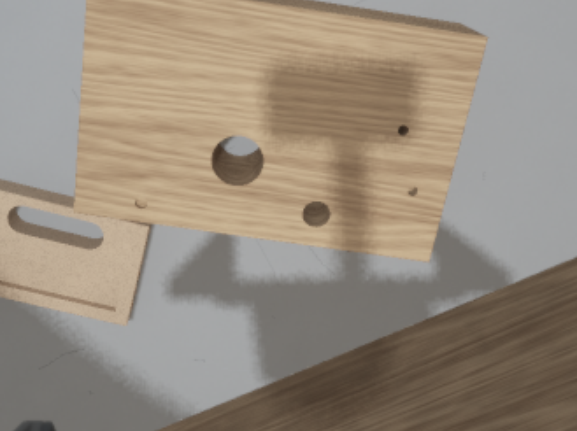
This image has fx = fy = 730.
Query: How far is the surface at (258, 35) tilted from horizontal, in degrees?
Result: 0
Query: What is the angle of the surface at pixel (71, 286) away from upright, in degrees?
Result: 89
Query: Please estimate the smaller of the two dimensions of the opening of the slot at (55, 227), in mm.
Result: 16
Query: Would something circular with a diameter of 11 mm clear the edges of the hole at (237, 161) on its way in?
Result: Yes.
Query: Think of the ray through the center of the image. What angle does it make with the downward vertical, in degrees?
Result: 22
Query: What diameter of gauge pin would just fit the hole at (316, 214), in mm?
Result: 13
